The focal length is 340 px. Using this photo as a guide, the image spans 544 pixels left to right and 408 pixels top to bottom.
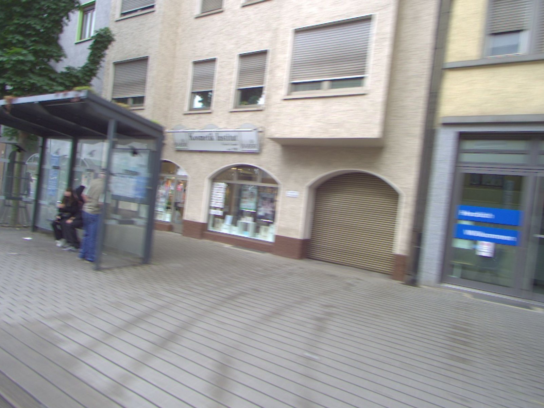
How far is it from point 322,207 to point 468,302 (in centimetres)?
422

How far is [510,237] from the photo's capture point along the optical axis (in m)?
7.20

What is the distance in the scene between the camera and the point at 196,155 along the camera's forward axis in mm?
11406

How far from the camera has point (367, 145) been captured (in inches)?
330

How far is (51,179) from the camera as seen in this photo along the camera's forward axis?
623 inches

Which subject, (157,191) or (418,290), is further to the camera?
(418,290)

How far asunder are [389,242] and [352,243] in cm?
95

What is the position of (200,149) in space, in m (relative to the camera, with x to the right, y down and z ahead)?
(-2.38, -1.76, 11.16)

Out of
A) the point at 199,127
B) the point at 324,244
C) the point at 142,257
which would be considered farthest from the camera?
the point at 199,127

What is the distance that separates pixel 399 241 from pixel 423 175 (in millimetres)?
1583

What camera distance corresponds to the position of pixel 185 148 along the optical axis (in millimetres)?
11475

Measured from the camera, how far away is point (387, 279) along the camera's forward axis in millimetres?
7991

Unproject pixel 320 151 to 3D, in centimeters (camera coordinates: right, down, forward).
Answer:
(132, -136, 919)

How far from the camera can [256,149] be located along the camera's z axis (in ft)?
33.0

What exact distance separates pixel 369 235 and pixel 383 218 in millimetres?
555

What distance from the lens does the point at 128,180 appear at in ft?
22.4

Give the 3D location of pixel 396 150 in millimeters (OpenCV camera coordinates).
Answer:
(3002, -1237, 8218)

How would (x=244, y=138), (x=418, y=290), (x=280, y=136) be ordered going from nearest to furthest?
(x=418, y=290) < (x=280, y=136) < (x=244, y=138)

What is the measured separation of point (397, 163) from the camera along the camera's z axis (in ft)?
26.9

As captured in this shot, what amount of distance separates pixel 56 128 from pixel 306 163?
20.3 ft

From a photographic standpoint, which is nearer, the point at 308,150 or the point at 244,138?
the point at 308,150

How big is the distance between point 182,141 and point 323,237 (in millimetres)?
5791

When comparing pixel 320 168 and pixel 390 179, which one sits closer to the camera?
pixel 390 179
